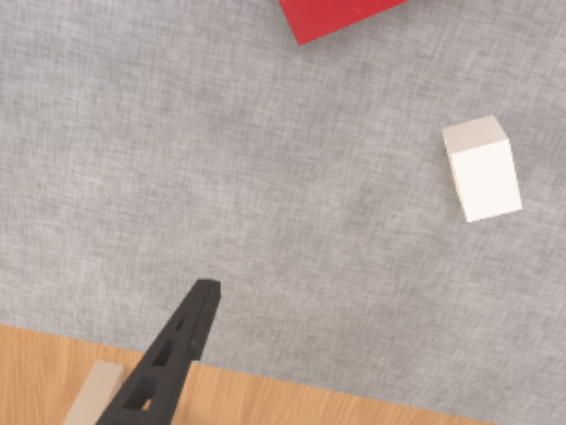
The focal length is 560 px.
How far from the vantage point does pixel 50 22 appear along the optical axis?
1.172ft

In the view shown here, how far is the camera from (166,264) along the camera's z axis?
0.450m

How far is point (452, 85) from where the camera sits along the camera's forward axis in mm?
348

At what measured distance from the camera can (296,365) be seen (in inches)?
19.46

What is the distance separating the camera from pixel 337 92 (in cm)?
36.0
